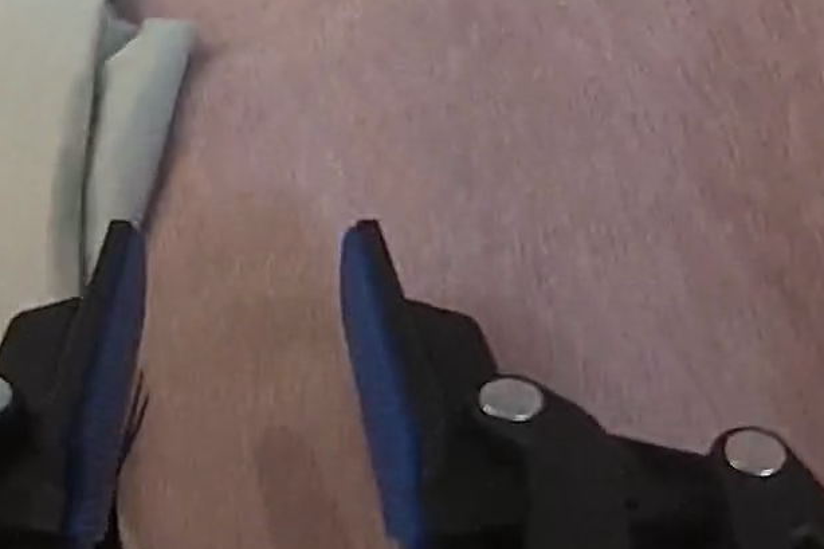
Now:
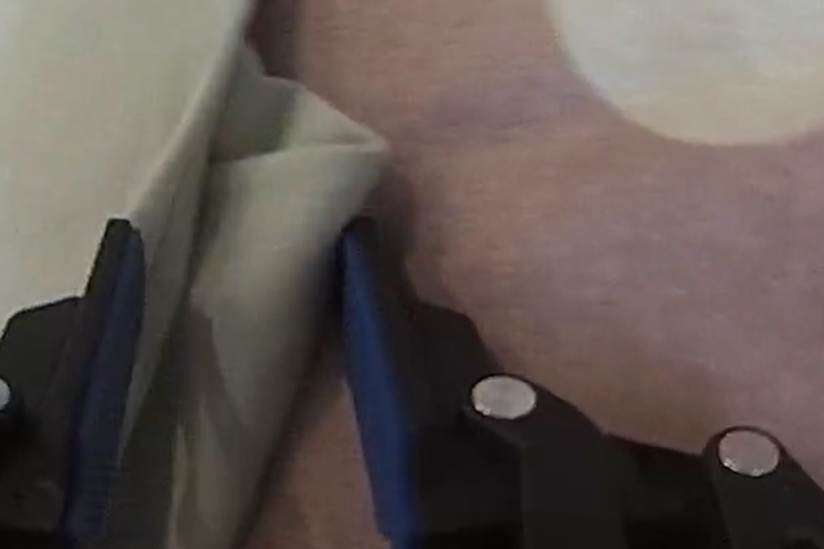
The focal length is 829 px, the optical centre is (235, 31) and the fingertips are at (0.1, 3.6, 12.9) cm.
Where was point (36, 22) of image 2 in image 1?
out of view
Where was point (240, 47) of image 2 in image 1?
[102, 26]
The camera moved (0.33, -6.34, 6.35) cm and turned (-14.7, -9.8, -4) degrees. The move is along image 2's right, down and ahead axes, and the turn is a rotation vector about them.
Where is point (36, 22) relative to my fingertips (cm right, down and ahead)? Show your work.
Same point in image 1: out of view, so can't triangulate
Depth by eye ≈ 20.1 cm
Right of the camera = (x - centre x) * depth / focal length = (36 - 235) * 20.1 / 829 = -4.8 cm
Down from the camera = (y - centre y) * depth / focal length = (22 - 31) * 20.1 / 829 = -0.2 cm
Offset = (right, down, depth) - fingertips = (-4.8, -0.2, 20.1) - (0.1, 3.6, 12.9) = (-4.9, -3.8, 7.2) cm
Would closing now pinch that exact spot? no
